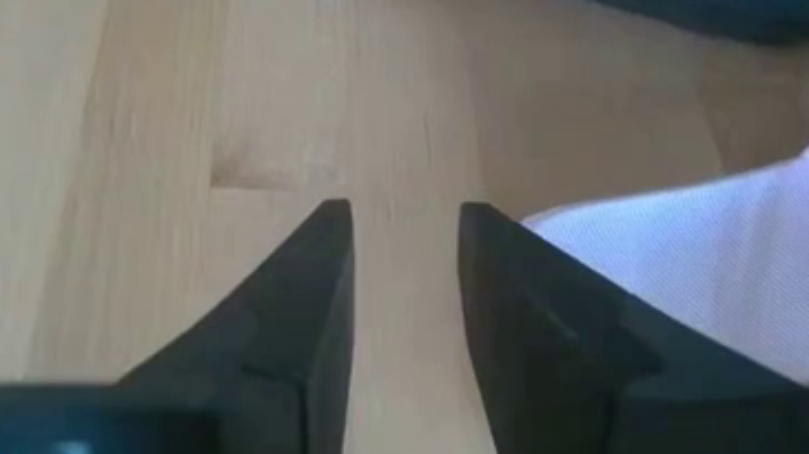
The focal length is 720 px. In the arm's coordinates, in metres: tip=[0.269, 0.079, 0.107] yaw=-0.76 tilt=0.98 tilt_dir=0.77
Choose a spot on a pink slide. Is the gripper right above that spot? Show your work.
Pink slide: pixel (792, 258)
Where the gripper would land: (357, 431)
Gap right in the picture ≈ 0.141 m
Gap up in the picture ≈ 0.051 m
Picture right, in the arm's axes = (cos(yaw), sin(yaw)) = (cos(-0.76), sin(-0.76)) = (0.725, -0.689)
Picture up, in the arm's axes = (-sin(yaw), cos(yaw)) = (0.689, 0.725)
Move = gap right × picture right + gap up × picture up = 0.141 × (0.725, -0.689) + 0.051 × (0.689, 0.725) = (0.137, -0.060) m
Target = tip + move = (0.269, 0.079) + (0.137, -0.060) = (0.406, 0.019) m
Distance to move = √(0.137² + (-0.060)²) = 0.150 m
Lined up (within 0.02 m)? 0.150 ≥ 0.02, so no
